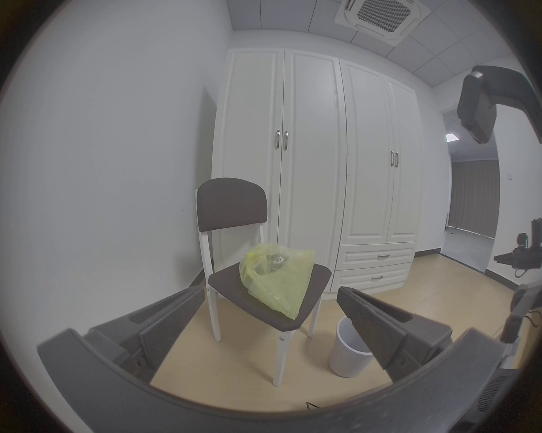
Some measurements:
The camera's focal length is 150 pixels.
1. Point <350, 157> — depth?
approximately 78.5 cm
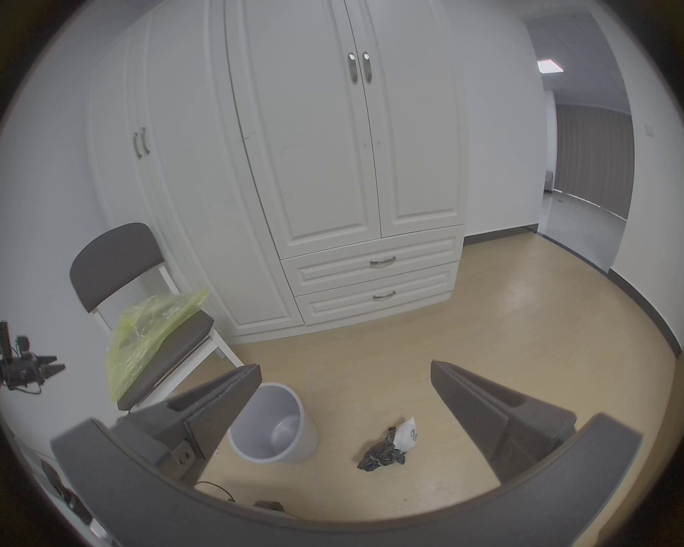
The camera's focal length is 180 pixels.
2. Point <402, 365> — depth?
approximately 69.9 cm
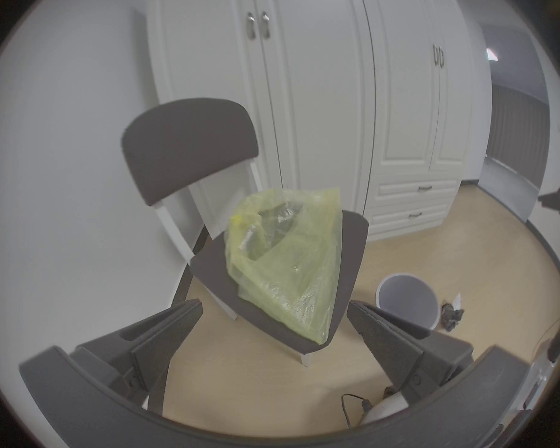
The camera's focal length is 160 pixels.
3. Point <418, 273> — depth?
approximately 67.7 cm
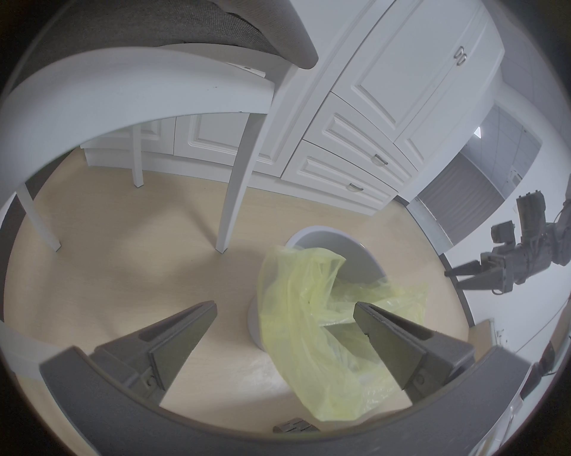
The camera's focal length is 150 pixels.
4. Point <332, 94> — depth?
approximately 36.8 cm
